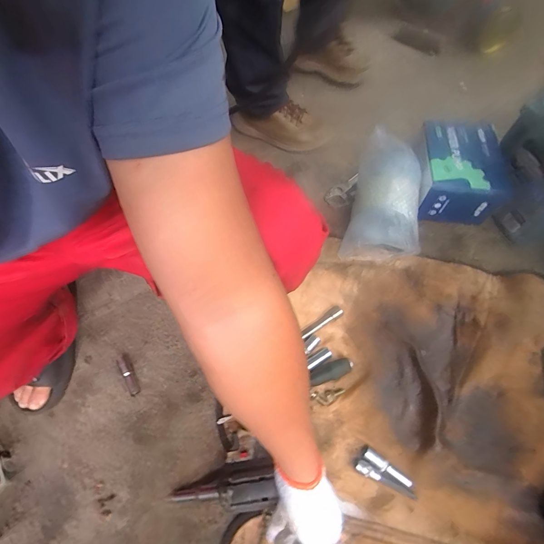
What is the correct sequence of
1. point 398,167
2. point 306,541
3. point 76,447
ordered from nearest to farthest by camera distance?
1. point 306,541
2. point 76,447
3. point 398,167

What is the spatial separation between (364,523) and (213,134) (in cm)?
56.2

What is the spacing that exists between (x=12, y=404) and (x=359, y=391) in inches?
25.90

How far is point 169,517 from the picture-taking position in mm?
473

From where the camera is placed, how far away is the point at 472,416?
49.2cm

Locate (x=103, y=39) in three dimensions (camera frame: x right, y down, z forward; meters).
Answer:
(-0.082, -0.114, 0.144)

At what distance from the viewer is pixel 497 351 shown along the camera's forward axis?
51.4cm

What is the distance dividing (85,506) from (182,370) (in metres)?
0.255

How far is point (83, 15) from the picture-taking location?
137 millimetres

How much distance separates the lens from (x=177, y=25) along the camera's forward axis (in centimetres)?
15.7

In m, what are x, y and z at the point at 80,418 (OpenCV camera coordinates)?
(-0.361, 0.275, 0.552)

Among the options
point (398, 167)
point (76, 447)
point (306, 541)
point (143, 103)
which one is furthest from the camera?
point (398, 167)

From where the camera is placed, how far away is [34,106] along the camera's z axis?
0.176 meters

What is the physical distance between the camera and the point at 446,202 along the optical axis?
0.633 metres

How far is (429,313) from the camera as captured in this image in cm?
58.2

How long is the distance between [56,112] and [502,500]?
0.698 metres

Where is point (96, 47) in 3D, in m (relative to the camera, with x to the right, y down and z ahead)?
(-0.087, -0.111, 0.146)

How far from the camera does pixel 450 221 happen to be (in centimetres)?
68.4

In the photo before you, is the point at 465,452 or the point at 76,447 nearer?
the point at 465,452

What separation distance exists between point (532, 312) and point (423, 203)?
30.0 cm

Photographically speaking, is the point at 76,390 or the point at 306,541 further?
the point at 76,390

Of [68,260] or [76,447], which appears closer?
[68,260]

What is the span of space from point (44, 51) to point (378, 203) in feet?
1.863
